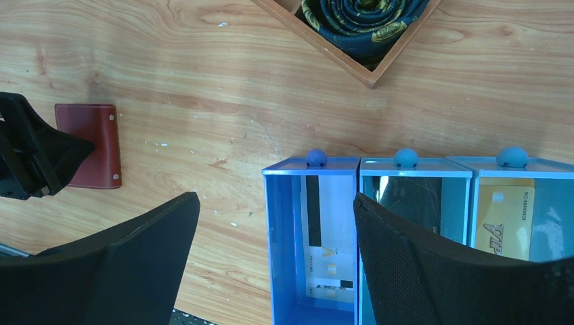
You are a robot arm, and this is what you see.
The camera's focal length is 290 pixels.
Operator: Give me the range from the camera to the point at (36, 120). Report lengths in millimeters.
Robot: 265 millimeters
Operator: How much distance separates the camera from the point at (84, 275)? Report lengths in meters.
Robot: 0.066 meters
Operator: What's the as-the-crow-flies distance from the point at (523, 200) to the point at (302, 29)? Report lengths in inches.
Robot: 9.3 inches
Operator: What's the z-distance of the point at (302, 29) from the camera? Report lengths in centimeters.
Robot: 23.5 centimeters
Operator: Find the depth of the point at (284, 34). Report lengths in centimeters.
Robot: 29.0 centimeters
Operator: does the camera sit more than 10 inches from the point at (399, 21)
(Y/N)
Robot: N
